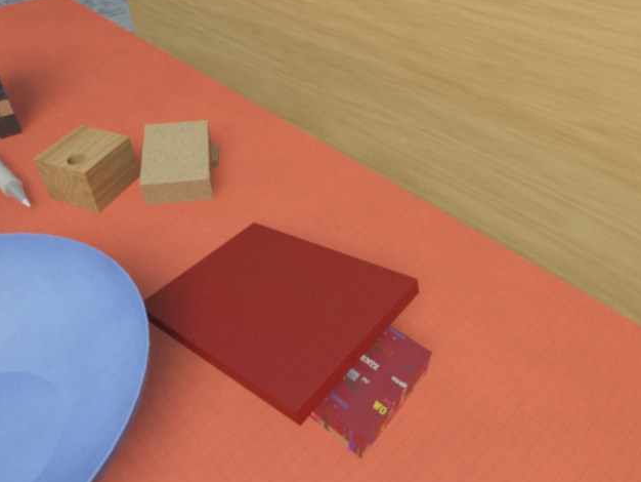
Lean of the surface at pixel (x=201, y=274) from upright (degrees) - 75 deg
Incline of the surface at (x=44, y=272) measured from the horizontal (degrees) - 54 deg
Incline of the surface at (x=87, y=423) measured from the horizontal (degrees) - 33 deg
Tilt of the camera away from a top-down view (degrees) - 46 deg
